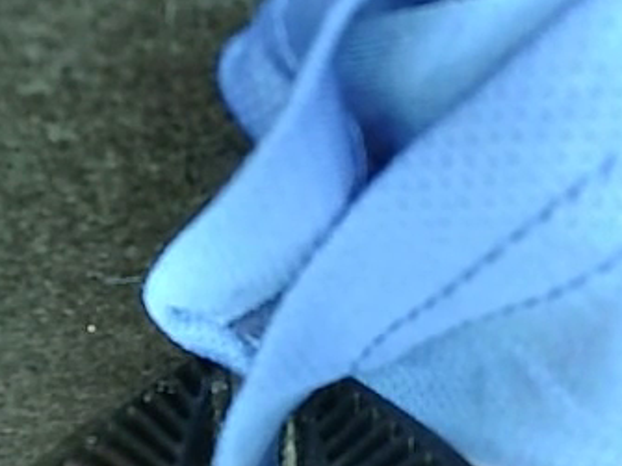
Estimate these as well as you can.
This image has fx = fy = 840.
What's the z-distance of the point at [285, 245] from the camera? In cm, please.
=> 10.1 cm
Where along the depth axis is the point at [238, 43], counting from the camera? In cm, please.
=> 9.5 cm
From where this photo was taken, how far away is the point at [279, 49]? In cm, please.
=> 9.2 cm
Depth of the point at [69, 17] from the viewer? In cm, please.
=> 9.4 cm
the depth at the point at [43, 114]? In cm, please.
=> 10.1 cm
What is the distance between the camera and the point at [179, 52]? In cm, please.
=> 9.8 cm
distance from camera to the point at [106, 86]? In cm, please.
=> 9.9 cm
